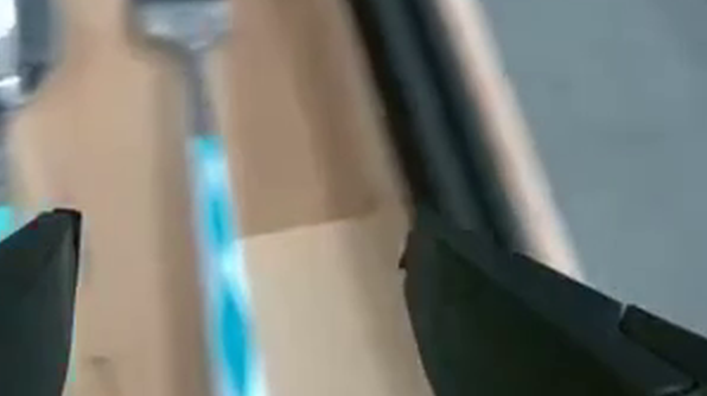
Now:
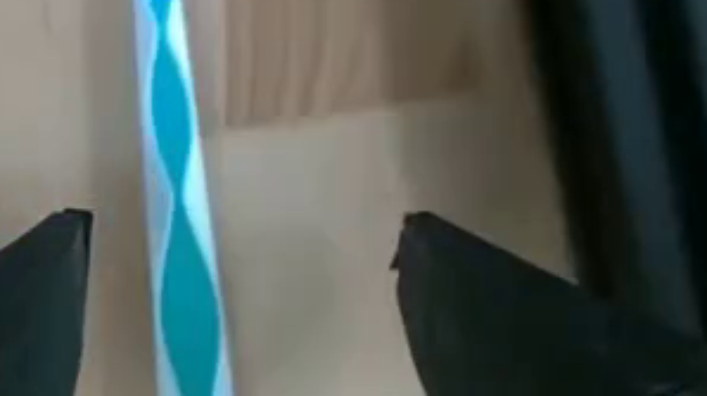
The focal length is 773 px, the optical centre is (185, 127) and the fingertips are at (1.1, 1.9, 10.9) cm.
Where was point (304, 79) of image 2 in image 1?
[287, 207]
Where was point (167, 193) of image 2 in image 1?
[215, 270]
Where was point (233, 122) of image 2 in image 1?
[251, 231]
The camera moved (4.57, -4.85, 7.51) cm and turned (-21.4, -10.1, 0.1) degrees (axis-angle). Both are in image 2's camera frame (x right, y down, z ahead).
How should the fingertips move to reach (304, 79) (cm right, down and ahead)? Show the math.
In image 1: (287, 207)
Lens distortion: small
Without the rotation = (287, 207) rotated by (21.4, 10.1, -0.1) degrees = (438, -91)
Shift in y = -91 - 79 = -170 px
Pixels from centre = -91 - 127 = -218 px
Depth = (focal length * move down - pixels from centre * move ahead) / shift = (773 * (-4.85) - (-218) * 7.51) / (-170) = (-3749.05 - (-1637.18)) / (-170) = -2111.87 / (-170) = 12.4 cm
Right of the camera = (x - centre x) * depth / focal length = (304 - 185) * 12.4 / 773 = 1.9 cm
Down from the camera = (y - centre y) * depth / focal length = (79 - 127) * 12.4 / 773 = -0.8 cm
From the fingertips = (right, down, depth) - fingertips = (1.9, -0.8, 12.4) - (1.1, 1.9, 10.9) = (0.8, -2.7, 1.5) cm
Between the fingers? no
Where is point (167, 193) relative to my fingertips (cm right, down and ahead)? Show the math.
In image 1: (215, 270)
Lens distortion: small
Without the rotation = (215, 270) rotated by (21.4, 10.1, -0.1) degrees = (356, -23)
Shift in y = -23 - 193 = -216 px
Pixels from centre = -23 - 127 = -150 px
Depth = (focal length * move down - pixels from centre * move ahead) / shift = (773 * (-4.85) - (-150) * 7.51) / (-216) = (-3749.05 - (-1126.5)) / (-216) = -2622.55 / (-216) = 12.1 cm
Right of the camera = (x - centre x) * depth / focal length = (167 - 185) * 12.1 / 773 = -0.3 cm
Down from the camera = (y - centre y) * depth / focal length = (193 - 127) * 12.1 / 773 = 1.0 cm
From the fingertips = (right, down, depth) - fingertips = (-0.3, 1.0, 12.1) - (1.1, 1.9, 10.9) = (-1.4, -0.9, 1.2) cm
Between the fingers? maybe
